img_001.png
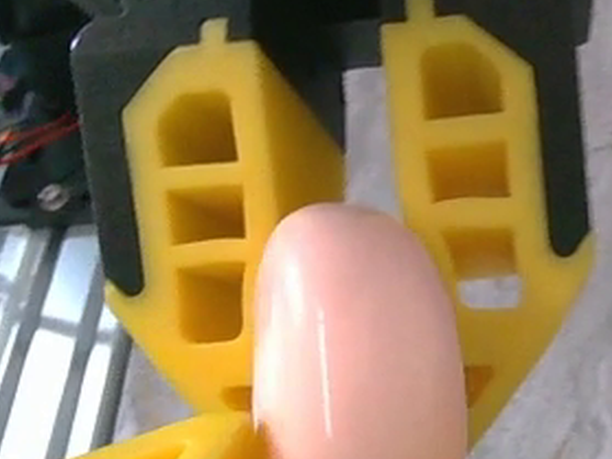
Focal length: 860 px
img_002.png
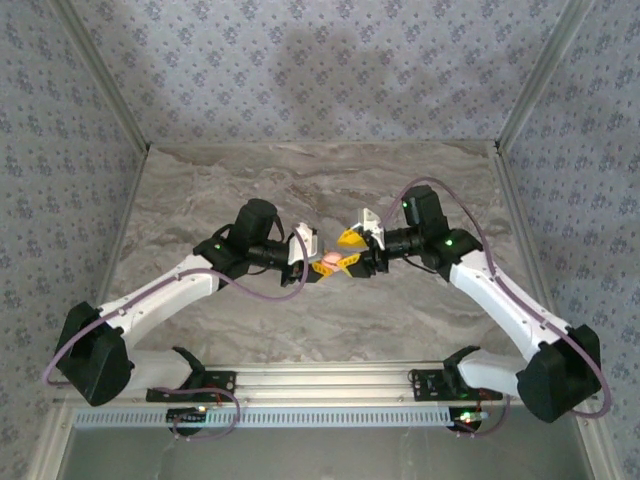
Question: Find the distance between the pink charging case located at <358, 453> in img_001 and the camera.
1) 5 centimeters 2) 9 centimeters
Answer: 2

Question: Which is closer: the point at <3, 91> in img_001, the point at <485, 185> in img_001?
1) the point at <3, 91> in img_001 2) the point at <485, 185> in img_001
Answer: 2

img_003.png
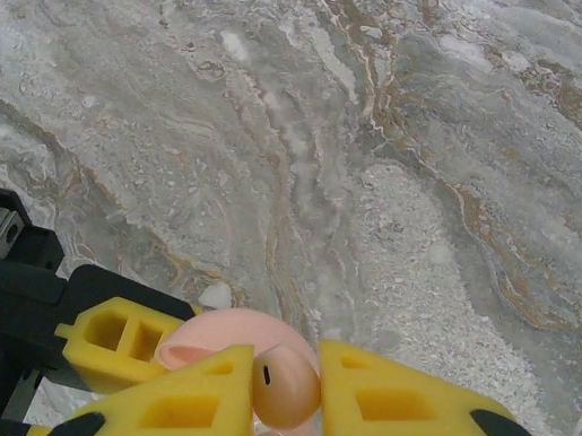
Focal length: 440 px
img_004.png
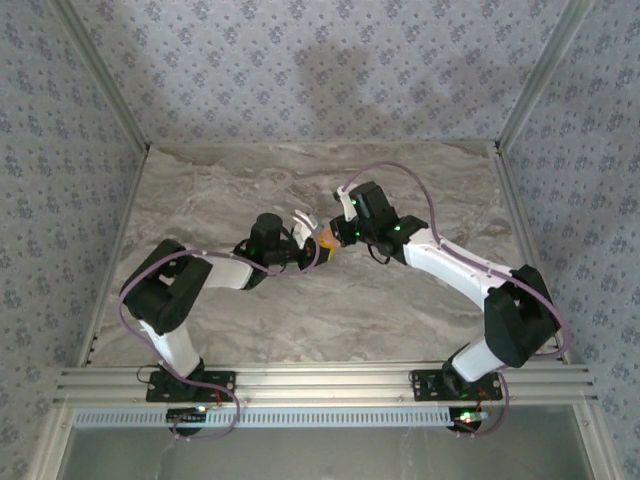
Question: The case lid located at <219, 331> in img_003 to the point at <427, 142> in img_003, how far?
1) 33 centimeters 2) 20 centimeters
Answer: 2

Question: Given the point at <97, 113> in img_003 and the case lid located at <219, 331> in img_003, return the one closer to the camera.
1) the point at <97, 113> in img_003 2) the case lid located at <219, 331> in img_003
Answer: 2

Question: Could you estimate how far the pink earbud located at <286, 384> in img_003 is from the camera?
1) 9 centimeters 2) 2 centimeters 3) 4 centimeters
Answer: 1

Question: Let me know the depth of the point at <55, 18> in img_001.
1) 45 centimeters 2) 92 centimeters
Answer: 1

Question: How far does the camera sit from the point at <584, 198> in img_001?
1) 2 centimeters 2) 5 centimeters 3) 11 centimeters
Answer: 3

